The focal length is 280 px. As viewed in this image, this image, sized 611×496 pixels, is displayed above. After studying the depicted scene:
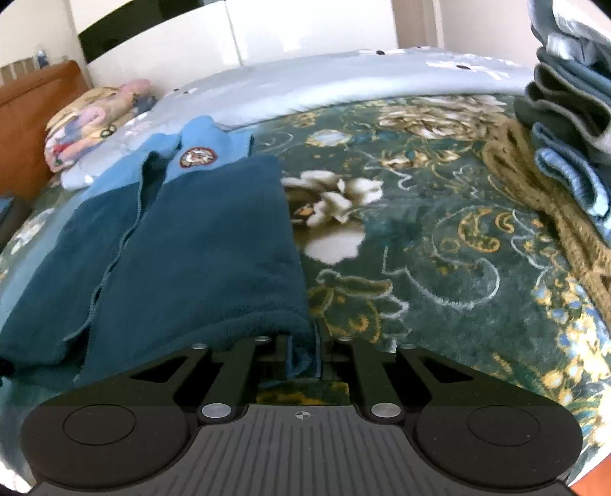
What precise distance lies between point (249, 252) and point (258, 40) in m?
1.808

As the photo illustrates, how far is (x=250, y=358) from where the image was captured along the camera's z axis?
3.17 inches

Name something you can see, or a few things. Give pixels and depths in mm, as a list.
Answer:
- dark green floral blanket (438, 237): 211 mm

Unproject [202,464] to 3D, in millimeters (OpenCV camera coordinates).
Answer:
(-18, 37, 40)

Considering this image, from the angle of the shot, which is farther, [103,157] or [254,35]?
[254,35]

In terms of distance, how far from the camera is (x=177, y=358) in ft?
0.252

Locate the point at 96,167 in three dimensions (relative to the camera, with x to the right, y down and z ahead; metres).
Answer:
(-0.521, -0.239, 0.559)

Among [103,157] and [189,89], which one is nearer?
[103,157]

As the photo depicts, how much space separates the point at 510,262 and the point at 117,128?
52.79 inches

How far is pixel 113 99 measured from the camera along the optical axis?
918 mm

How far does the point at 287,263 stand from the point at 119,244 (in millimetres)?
230

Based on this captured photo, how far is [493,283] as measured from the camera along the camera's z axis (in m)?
0.170

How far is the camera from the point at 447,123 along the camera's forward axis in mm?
381

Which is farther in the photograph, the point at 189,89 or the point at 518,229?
the point at 189,89

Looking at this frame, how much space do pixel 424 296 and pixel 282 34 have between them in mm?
1844

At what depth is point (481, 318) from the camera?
156 mm

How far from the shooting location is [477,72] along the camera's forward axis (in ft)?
1.604

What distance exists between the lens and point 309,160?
0.355 metres
